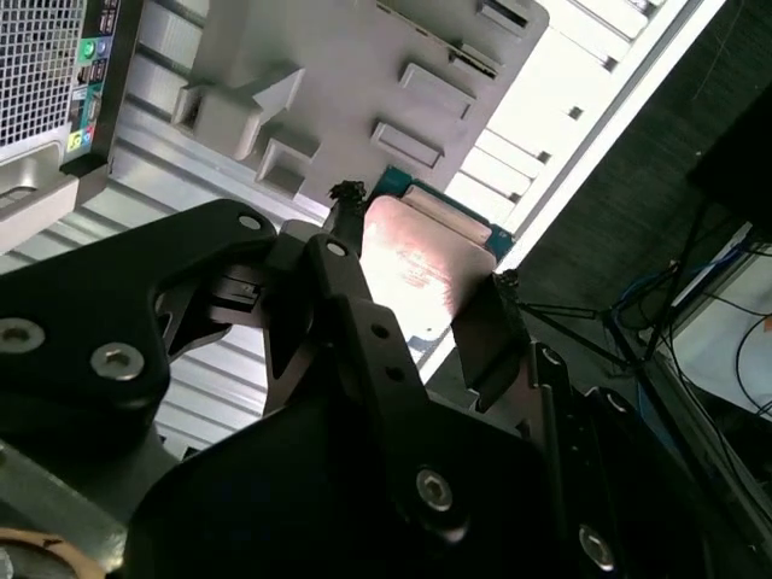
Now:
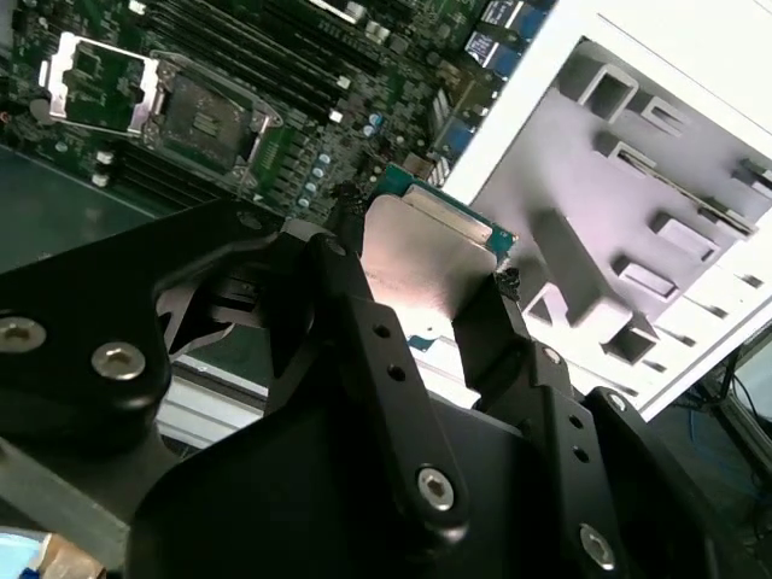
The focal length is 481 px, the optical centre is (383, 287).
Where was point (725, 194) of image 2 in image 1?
[474, 36]
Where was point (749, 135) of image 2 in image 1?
out of view
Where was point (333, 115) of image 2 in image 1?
out of view
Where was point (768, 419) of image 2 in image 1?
[712, 391]
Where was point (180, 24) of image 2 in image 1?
out of view
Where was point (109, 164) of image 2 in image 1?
out of view
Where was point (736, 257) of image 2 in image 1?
[512, 122]
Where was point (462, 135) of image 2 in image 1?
out of view
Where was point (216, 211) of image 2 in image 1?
on the gripper
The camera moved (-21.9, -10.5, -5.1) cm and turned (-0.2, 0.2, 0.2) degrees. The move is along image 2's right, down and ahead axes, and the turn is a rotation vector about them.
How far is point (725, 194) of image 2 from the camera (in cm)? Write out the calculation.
Match in image 1: (474, 36)
Lens distortion: small
Corrected for the turn = (474, 36) rotated by (0.2, -0.2, -0.2) degrees = (472, 34)
Shift in x = 472 - 725 = -253 px
Pixels from centre = 472 - 383 = 89 px
Depth = (focal length * move right - pixels from centre * move ahead) / shift = (481 * (-21.9) - 89 * (-5.1)) / (-253) = (-10533.9 - (-453.9)) / (-253) = -10080 / (-253) = 39.8 cm
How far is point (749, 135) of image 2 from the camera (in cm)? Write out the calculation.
Match in image 1: out of view, so can't triangulate
Estimated depth ~ 37.0 cm
